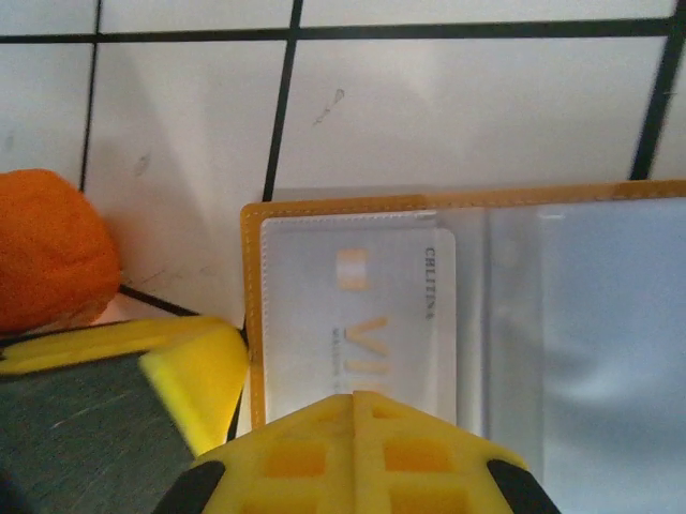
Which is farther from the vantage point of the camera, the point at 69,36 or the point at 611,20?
the point at 69,36

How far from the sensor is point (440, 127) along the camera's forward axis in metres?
0.113

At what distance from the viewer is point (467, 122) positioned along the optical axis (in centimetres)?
11.0

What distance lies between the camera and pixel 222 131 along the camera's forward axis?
14.7 centimetres

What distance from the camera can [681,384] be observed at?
8.6 cm

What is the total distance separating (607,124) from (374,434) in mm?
85

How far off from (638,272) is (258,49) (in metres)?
0.126

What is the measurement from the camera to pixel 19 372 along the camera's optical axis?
97 millimetres

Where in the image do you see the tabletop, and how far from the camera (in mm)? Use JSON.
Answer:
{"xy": [430, 118], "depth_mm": 114}

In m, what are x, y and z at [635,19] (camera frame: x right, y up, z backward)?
(0.064, 0.053, -0.093)

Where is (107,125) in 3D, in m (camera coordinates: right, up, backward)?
(-0.098, 0.056, -0.174)

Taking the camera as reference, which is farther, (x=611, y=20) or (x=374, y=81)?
(x=374, y=81)

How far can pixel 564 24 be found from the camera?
9.9cm

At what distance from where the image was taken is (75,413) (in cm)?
9.2

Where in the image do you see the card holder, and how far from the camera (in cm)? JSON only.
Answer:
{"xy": [322, 206], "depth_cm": 12.6}

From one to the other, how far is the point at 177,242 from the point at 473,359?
11.3 centimetres

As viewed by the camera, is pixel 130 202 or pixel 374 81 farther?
pixel 130 202

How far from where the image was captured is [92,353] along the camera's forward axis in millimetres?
109

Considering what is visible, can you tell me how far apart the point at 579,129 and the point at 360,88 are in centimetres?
5.9
